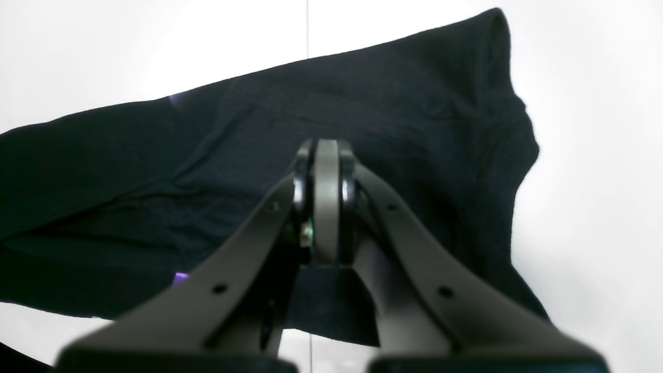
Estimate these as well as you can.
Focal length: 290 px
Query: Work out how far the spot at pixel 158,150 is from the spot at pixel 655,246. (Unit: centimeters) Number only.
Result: 33.7
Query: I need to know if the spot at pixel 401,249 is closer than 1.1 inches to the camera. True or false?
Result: false
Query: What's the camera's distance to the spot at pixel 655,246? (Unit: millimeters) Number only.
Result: 169
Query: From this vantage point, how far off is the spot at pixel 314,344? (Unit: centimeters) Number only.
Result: 21.1
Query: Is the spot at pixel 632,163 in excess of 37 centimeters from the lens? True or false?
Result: false
